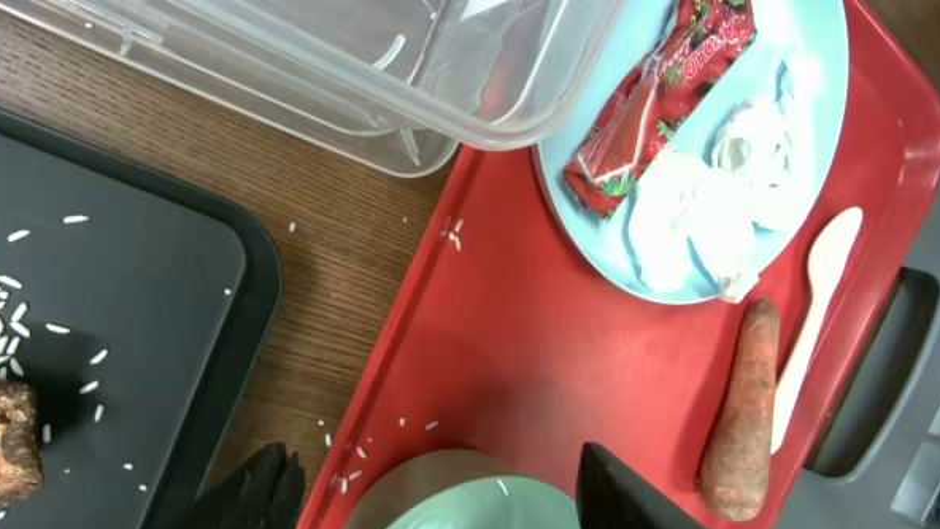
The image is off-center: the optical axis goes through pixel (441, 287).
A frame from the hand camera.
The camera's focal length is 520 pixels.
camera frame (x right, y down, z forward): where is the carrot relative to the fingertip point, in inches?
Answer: (6.6, 2.5, 7.5)
